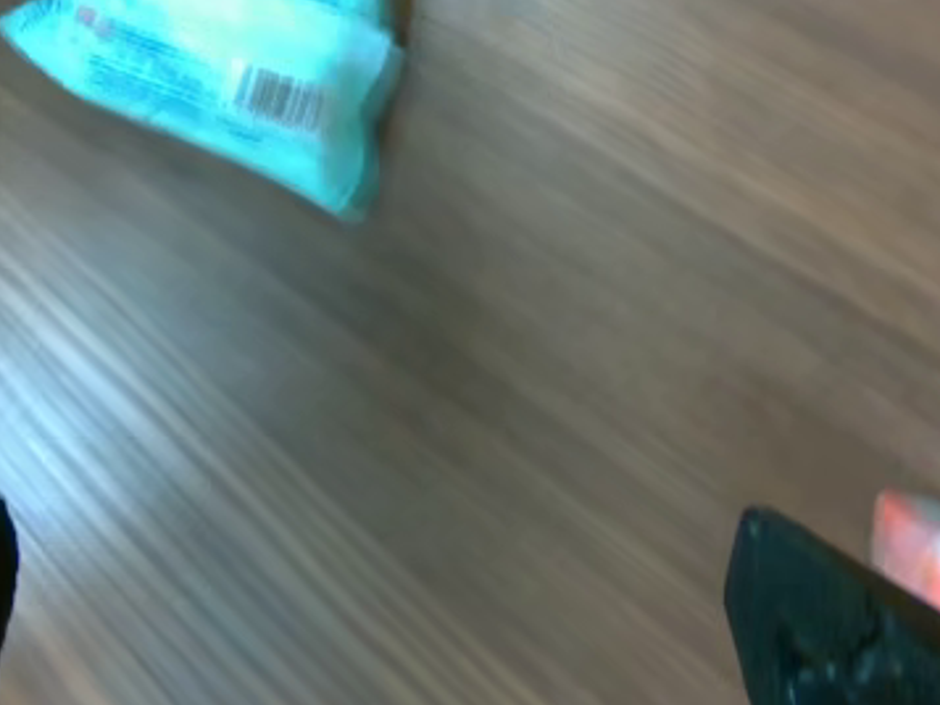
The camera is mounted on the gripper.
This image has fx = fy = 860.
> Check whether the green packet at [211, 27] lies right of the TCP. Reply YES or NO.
NO
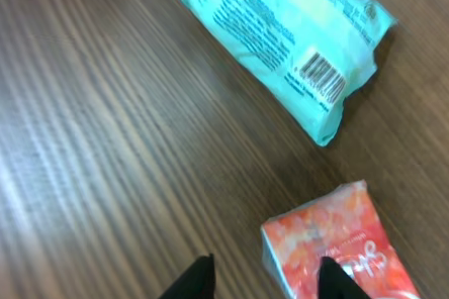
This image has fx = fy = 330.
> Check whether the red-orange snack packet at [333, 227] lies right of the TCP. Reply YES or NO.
YES
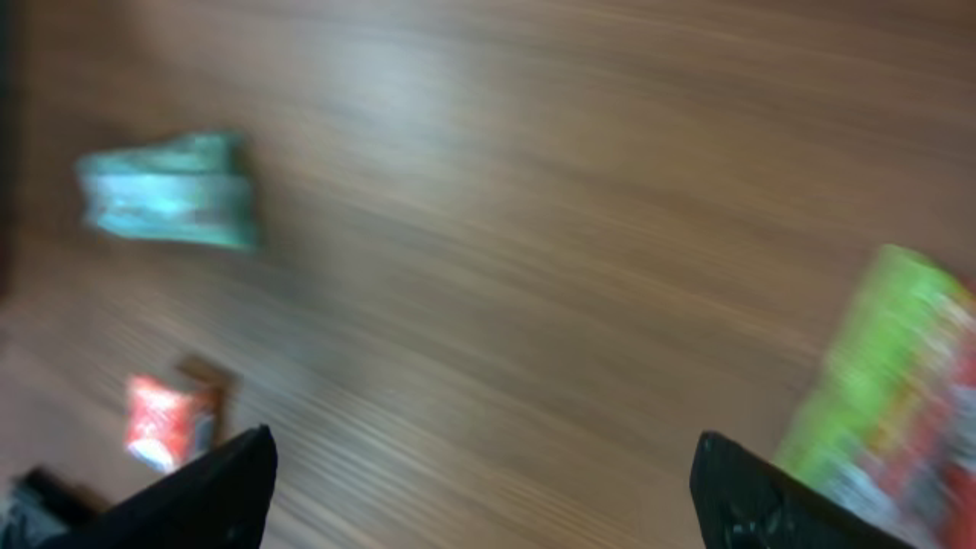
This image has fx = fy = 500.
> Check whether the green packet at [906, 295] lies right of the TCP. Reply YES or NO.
YES
